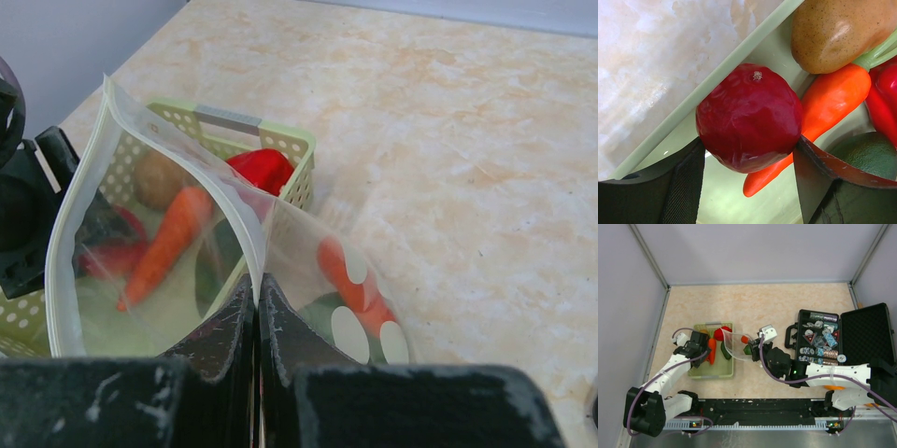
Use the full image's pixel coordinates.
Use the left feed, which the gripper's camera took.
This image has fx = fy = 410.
Work out how far the spot at x=568, y=190 is from the camera's viewpoint.
15.8 in
I need to know if the spot at x=535, y=351 is closer than 20 in to the camera. Answer yes or no.
yes
Depth to the green basket at x=296, y=140, please.
14.8 in
